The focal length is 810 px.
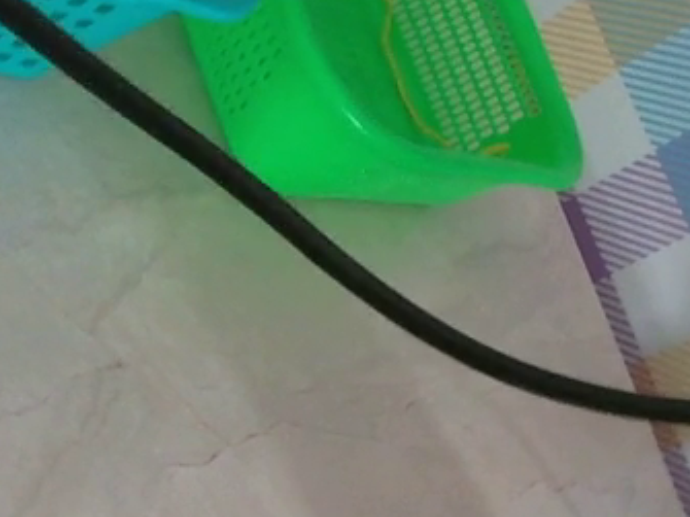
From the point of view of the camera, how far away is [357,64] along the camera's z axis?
0.563 metres

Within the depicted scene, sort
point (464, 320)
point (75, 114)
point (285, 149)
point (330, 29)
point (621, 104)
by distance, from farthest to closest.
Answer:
point (621, 104), point (330, 29), point (464, 320), point (285, 149), point (75, 114)

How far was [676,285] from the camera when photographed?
28.54 inches

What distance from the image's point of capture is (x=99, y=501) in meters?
0.296

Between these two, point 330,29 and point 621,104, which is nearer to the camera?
point 330,29

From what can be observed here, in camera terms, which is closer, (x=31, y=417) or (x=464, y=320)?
(x=31, y=417)

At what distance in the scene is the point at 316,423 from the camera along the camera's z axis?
0.389m

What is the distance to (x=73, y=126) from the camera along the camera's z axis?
373 millimetres

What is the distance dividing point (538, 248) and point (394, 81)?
0.179m

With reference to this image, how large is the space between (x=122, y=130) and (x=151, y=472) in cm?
16.2

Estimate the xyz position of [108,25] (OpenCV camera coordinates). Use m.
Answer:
(-0.087, -0.086, 0.323)

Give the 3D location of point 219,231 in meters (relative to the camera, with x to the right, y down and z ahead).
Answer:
(-0.060, -0.012, 0.405)

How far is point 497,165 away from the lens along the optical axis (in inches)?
16.86

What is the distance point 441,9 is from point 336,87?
27.1 cm

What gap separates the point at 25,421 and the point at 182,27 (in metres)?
0.243

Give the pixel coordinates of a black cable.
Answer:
(307,233)

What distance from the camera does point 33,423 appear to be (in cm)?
29.5

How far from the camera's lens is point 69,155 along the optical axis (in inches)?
14.32
